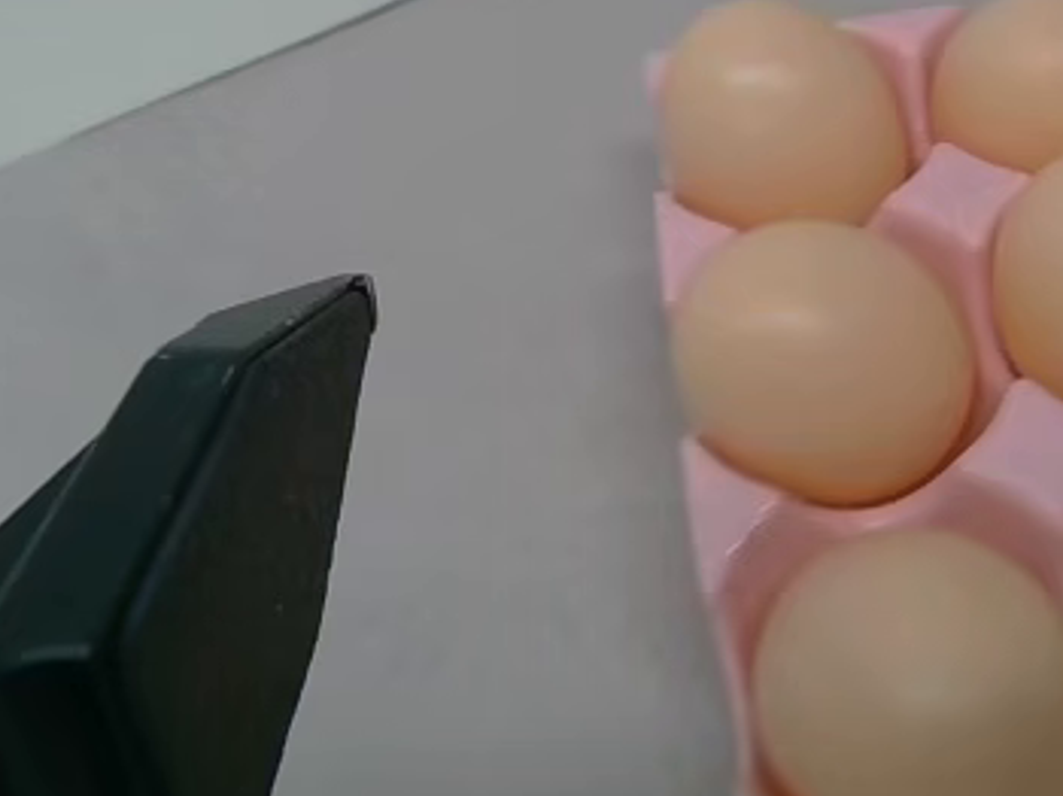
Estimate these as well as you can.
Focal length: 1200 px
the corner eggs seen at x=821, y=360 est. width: 40 millimetres
